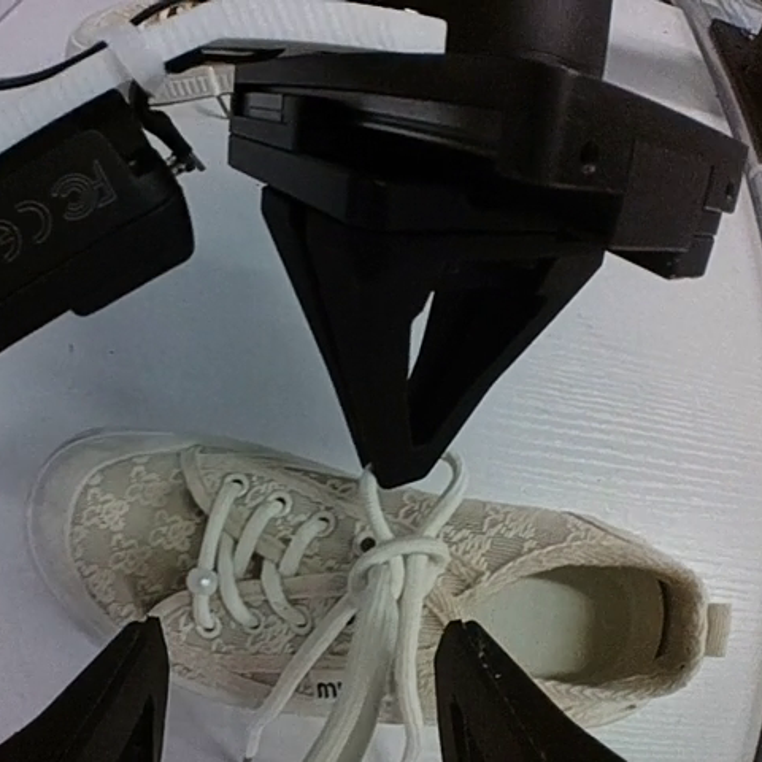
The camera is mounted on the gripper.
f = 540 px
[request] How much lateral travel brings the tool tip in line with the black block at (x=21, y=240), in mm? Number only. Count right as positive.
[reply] -37
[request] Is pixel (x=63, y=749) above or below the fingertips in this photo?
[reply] below
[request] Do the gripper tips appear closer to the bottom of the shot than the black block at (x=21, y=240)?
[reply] yes
